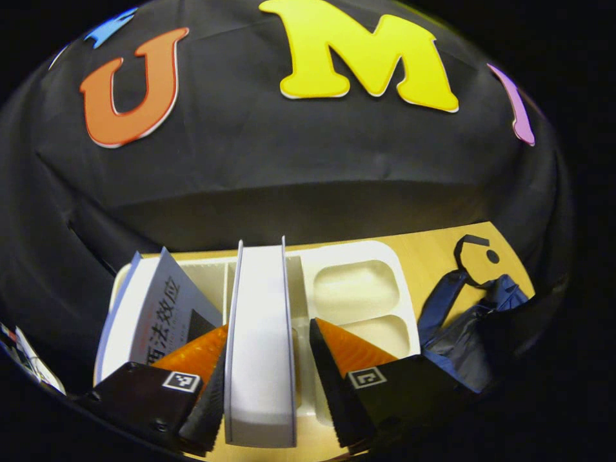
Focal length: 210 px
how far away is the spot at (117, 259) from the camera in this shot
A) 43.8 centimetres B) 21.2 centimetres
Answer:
A)
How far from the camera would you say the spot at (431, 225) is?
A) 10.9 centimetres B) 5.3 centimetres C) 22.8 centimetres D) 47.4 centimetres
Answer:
D)
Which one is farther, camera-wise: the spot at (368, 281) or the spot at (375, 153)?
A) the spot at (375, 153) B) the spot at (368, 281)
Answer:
A)
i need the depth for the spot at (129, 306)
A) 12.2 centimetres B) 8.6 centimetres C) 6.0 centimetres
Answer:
B)
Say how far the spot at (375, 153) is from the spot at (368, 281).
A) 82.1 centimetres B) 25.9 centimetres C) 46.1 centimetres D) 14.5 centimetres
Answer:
B)
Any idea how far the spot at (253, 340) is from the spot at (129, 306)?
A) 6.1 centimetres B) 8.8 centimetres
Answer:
B)
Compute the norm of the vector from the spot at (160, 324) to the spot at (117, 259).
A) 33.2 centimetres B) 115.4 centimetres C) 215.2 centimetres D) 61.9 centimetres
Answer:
D)
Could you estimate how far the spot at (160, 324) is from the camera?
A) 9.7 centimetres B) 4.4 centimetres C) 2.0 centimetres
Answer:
A)
